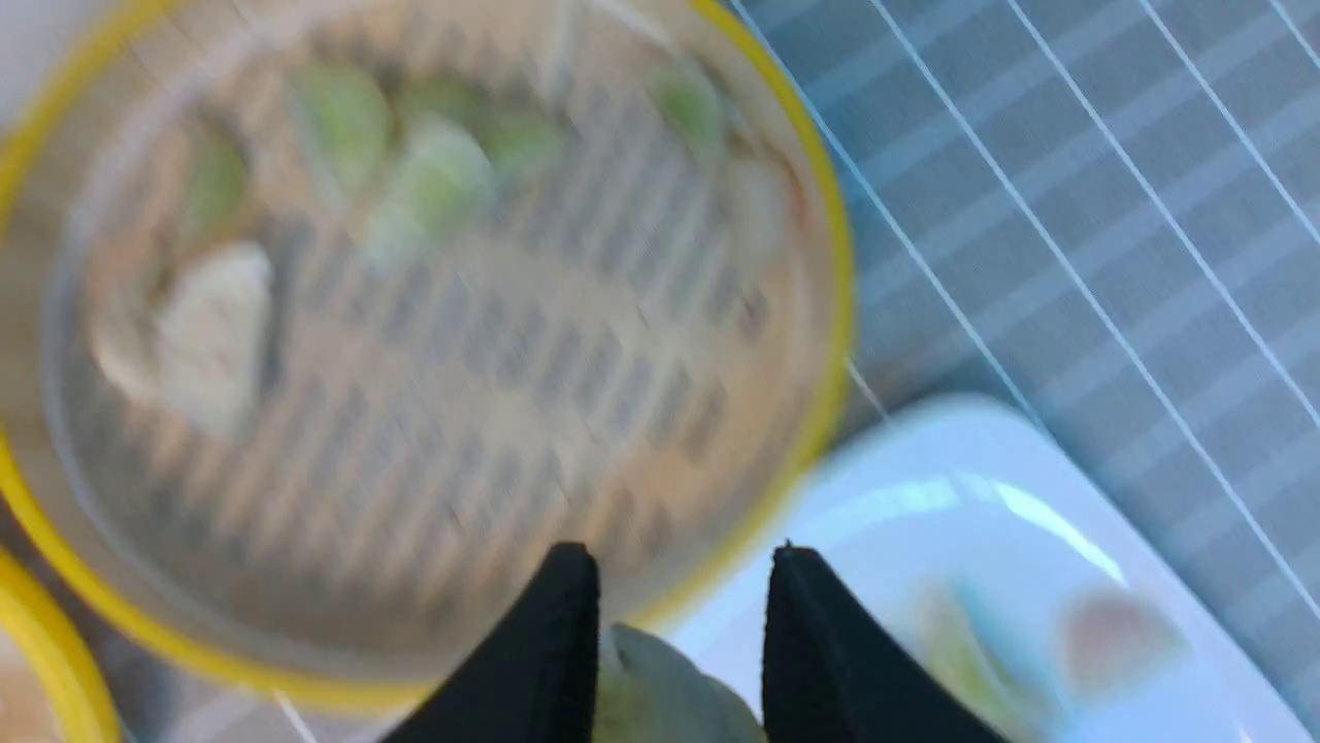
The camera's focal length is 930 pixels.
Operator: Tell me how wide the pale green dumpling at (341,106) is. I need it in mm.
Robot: Roughly 31 mm.
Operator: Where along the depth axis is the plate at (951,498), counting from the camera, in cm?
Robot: Roughly 34.3 cm.
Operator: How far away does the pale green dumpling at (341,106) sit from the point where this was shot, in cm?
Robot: Roughly 29.1 cm.
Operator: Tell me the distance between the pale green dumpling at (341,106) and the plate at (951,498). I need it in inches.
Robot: Roughly 9.8 in.
